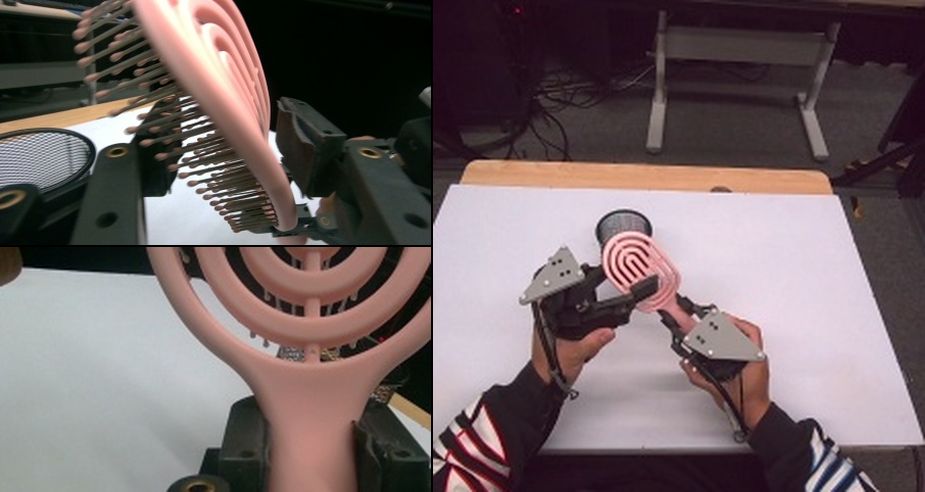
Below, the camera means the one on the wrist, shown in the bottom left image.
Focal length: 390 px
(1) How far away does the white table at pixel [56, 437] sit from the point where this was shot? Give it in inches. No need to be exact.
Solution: Roughly 10 in.
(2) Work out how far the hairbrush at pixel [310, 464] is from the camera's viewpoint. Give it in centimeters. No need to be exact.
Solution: It's 8 cm away.
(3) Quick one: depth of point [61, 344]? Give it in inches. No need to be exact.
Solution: Its depth is about 14 in.
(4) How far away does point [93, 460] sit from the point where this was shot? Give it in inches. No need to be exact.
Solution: About 9 in from the camera.
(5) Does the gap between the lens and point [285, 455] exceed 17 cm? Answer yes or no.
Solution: No
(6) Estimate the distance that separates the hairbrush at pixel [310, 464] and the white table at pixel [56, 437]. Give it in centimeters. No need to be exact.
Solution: It's about 21 cm.
